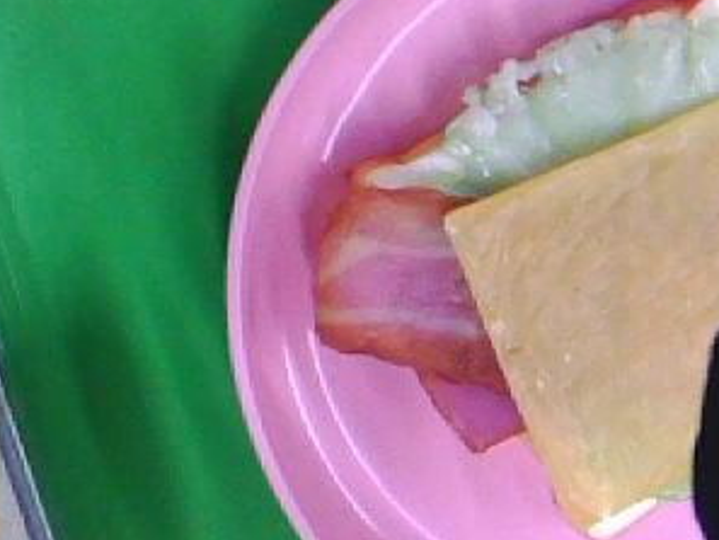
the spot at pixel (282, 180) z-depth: 30.2 cm
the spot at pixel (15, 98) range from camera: 30.9 cm
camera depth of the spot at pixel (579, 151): 30.3 cm
